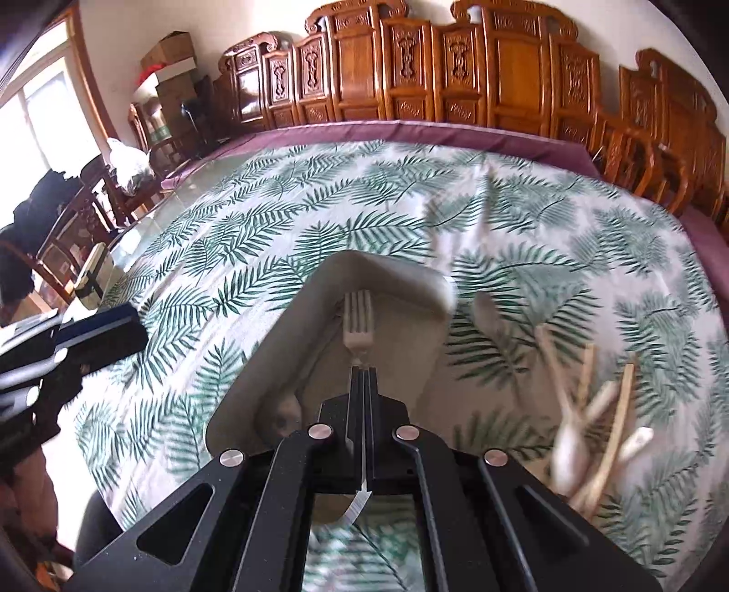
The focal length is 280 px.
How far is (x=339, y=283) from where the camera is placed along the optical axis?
0.839 feet

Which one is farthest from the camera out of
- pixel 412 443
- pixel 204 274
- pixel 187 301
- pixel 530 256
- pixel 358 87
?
pixel 358 87

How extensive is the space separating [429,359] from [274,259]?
0.230m

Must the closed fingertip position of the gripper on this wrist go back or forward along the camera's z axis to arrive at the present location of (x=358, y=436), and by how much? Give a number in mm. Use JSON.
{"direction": "back", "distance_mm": 48}

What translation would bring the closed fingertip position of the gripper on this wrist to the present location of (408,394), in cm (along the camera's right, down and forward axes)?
(3.5, 3.2, 8.3)

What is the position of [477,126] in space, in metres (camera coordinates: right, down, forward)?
(0.444, -0.703, 0.859)

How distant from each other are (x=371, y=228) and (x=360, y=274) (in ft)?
0.389

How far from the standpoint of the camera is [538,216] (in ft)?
1.061

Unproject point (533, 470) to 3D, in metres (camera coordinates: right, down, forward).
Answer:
(0.126, 0.121, 0.153)

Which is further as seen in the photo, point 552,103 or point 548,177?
point 552,103

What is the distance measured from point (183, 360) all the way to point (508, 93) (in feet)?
4.105

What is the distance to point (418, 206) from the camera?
36.5 cm

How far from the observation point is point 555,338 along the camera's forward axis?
216 mm

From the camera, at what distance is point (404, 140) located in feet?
2.662

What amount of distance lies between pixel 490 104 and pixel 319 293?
109.3cm

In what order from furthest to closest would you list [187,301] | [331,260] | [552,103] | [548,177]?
[552,103] > [548,177] > [187,301] > [331,260]

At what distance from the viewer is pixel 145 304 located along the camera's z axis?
33.9 centimetres

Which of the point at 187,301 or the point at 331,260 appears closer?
the point at 331,260

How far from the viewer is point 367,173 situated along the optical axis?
1.481 ft

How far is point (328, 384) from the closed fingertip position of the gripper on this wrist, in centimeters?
10.7

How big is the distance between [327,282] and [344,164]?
0.353 metres

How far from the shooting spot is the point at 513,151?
27.29 inches

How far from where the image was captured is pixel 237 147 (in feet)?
3.864

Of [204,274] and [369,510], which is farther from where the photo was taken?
[204,274]

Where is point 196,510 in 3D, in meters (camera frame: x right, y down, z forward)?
(-0.042, 0.052, 0.048)

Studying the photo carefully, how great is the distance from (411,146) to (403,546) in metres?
0.625

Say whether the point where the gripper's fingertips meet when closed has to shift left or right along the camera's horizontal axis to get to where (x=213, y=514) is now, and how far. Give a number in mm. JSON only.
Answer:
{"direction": "left", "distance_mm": 35}
